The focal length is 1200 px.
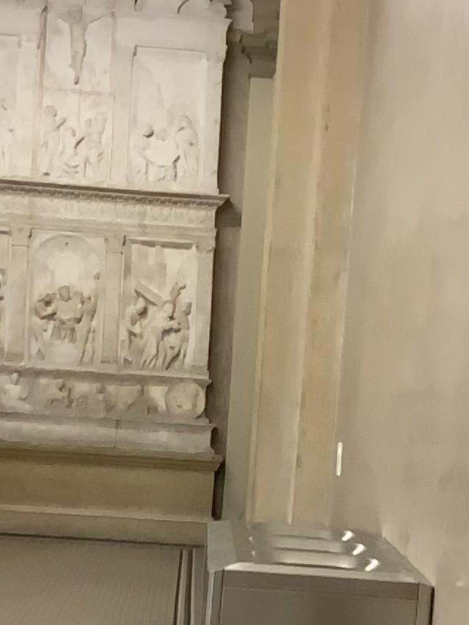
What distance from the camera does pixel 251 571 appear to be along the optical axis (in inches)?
117

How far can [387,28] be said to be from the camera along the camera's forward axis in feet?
15.0

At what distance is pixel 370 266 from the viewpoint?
4579mm

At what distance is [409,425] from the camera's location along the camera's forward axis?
377 cm

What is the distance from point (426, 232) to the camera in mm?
3589

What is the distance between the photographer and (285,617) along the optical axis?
2.97 meters
